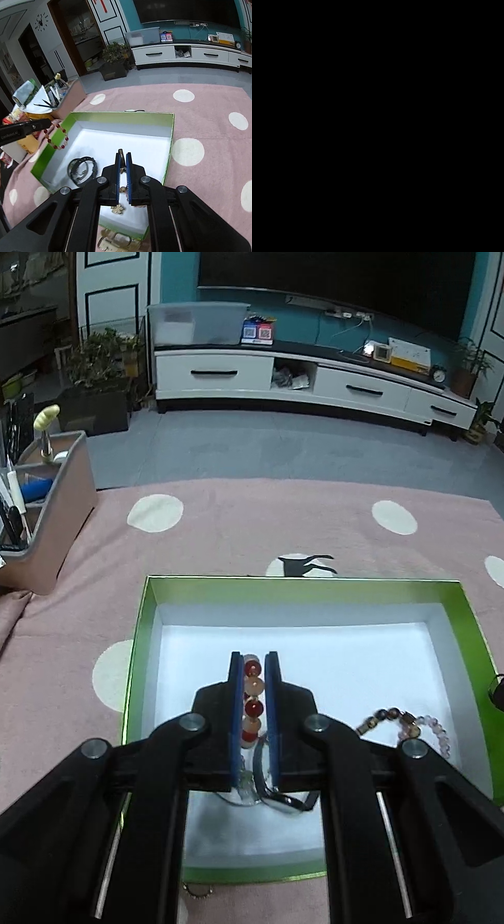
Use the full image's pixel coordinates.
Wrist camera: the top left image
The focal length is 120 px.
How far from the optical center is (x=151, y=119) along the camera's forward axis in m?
0.232

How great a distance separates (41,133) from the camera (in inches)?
16.16

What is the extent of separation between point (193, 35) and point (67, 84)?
1909mm

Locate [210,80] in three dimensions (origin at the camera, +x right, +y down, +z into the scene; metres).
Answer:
(1.027, -0.542, 1.092)

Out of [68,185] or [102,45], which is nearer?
[68,185]

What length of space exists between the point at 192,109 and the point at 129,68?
1695 mm

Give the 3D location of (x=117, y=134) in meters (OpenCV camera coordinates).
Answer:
(-0.021, 0.023, 0.306)

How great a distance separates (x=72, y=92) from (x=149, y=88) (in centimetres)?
31.3

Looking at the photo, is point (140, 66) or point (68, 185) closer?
point (68, 185)

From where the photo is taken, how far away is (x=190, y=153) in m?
0.216

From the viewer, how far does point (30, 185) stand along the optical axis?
0.256 m

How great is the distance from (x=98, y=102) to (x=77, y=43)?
2.861 metres

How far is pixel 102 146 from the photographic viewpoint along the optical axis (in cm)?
29.3

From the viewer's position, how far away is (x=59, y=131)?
28.4cm

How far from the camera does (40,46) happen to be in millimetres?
1865

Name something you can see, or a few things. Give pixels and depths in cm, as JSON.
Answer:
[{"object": "gold flower charm", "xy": [118, 209], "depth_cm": 16.9}]

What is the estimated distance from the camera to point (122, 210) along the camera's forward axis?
0.174 metres

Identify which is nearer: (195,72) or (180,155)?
(180,155)
